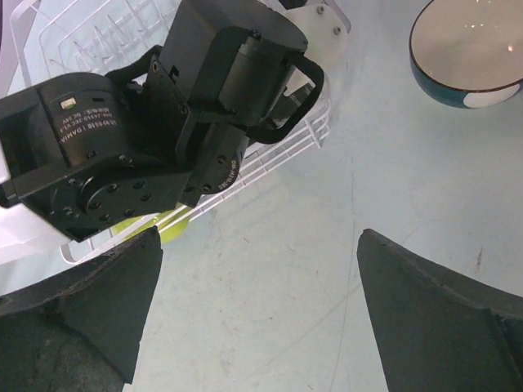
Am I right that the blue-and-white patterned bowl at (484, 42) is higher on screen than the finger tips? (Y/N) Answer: Y
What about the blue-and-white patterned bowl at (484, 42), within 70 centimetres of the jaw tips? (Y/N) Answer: Y
